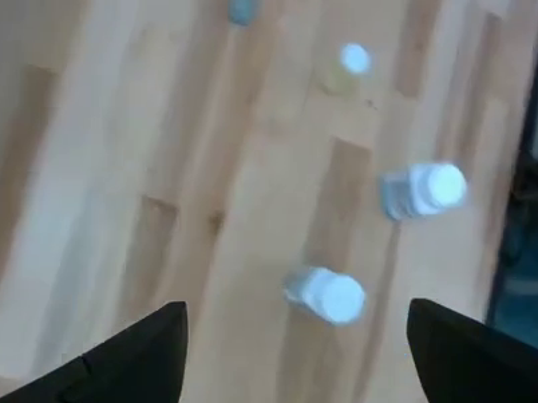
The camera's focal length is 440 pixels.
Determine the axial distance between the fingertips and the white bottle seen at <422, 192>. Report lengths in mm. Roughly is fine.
Roughly 300 millimetres ahead of the tips.
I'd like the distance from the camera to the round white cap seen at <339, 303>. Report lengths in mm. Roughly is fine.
Depth: 362 millimetres.
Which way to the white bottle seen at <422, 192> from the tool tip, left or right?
I'd say right.
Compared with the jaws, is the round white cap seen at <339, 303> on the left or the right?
Right, judging by the image.
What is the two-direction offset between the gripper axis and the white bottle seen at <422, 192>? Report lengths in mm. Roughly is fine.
You'd move 141 millimetres right and 35 millimetres down.
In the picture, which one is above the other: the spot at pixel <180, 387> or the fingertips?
In the picture, the fingertips are above the spot at pixel <180, 387>.
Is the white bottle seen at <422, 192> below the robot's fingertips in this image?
No.
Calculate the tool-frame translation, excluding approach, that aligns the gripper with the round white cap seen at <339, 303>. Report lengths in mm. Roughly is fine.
Move 56 millimetres right and 114 millimetres down.
